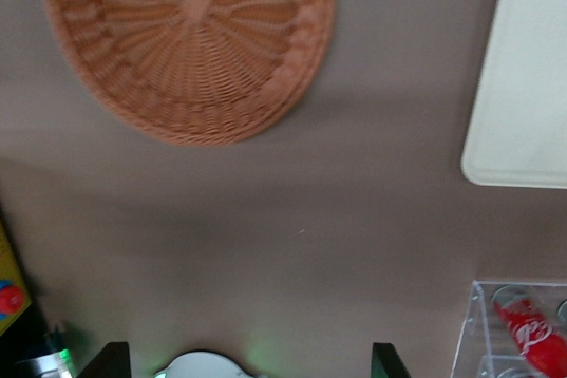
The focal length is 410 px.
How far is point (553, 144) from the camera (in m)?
0.493
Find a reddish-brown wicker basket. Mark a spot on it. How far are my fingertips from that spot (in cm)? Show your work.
Where the fingertips would meet: pixel (254, 348), depth ≈ 16.3 cm
Reddish-brown wicker basket: pixel (199, 49), depth ≈ 46.4 cm
Forward = object depth − fingertip depth = 46.4 − 16.3 = 30.1 cm
Right of the fingertips ≈ -8.5 cm
Down from the fingertips ≈ -24.4 cm
Total distance = √(forward² + right² + down²) = √(30.1² + (-8.5)² + (-24.4)²) = 39.7 cm
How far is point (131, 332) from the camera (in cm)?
70.4
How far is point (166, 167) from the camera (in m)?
0.551
